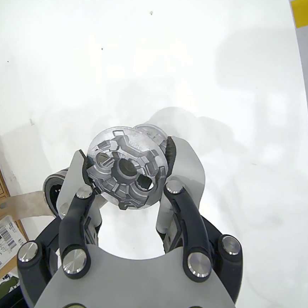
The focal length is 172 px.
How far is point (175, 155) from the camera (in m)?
0.100
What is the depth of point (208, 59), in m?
0.132
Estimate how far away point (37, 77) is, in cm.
21.2
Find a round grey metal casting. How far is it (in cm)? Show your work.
Location: (126, 172)
Edge pixels: (125, 126), (129, 208)
Size in the image = √((129 − 125)² + (208 − 126)²) = 82 px
True size ≈ 5.2 cm
Distance from the camera = focal length × true size / size in the image = 172 × 5.2 / 82 = 10.9 cm
